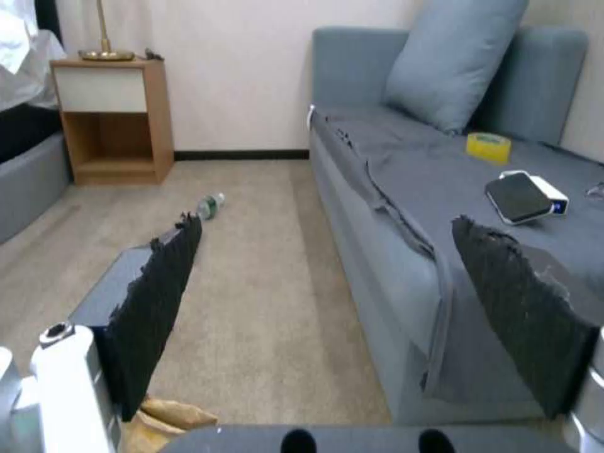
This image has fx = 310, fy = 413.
### Work out how far the spot at (x=349, y=345) is from the camera's viewpoint.
799 mm

### depth of the spot at (x=64, y=100)
1374 mm

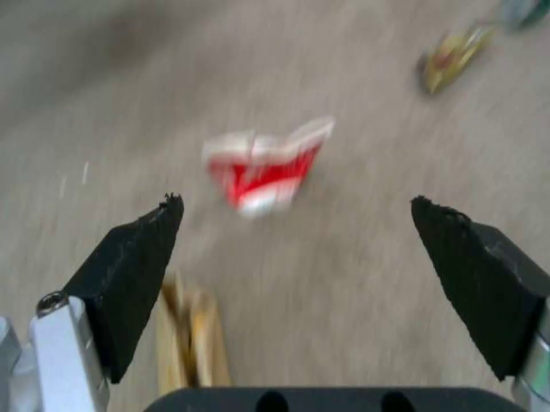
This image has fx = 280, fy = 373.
### Work out how far the spot at (x=336, y=103) is from the camera's viewpoint.
464 mm

### depth of the spot at (x=492, y=271)
81 mm

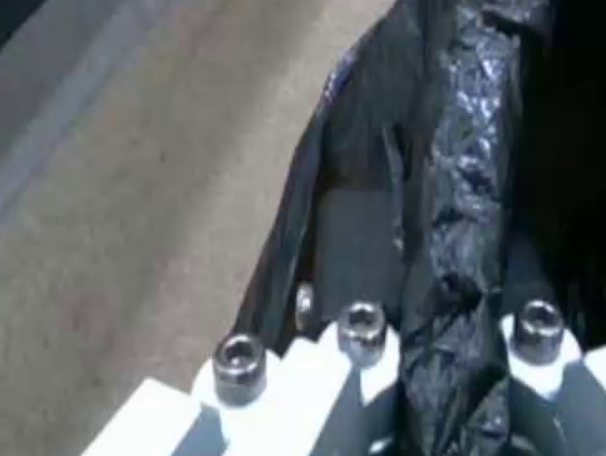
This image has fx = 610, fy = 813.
### Work out how far the spot at (x=15, y=116) is from the camera's viewpoint.
499 mm

### depth of the spot at (x=345, y=331)
97 mm

